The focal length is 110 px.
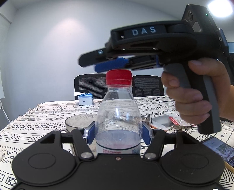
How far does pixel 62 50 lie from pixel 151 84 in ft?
4.35

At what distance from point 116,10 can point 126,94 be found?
1.96m

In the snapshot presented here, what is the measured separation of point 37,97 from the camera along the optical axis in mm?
1310

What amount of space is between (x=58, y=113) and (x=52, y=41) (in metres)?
1.34

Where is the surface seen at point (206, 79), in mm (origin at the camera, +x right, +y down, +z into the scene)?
(105, -23, 97)

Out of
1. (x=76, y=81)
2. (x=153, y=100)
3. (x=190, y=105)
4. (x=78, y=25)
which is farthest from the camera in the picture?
(x=78, y=25)

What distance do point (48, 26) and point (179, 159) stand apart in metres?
1.97

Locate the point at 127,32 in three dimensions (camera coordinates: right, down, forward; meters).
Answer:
(0.009, -0.060, 0.086)

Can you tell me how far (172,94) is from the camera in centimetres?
12.6

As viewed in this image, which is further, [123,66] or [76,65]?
[76,65]

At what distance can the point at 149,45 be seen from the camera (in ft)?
0.30

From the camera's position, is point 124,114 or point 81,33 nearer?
point 124,114

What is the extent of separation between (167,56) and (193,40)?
4.2 centimetres

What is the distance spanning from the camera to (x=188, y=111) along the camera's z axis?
11.4 cm

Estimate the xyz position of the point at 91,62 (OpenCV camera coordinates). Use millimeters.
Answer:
(-35, -47, 134)

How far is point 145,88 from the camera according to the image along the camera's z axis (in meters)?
1.33

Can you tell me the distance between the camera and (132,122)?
0.408 feet

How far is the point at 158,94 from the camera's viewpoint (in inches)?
54.64

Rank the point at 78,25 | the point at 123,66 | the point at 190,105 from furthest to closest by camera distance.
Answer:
1. the point at 78,25
2. the point at 123,66
3. the point at 190,105

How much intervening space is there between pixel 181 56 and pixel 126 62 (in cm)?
8.9

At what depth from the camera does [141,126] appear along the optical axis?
0.13m

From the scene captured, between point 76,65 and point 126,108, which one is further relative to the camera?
point 76,65

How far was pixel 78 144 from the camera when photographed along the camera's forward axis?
77 millimetres
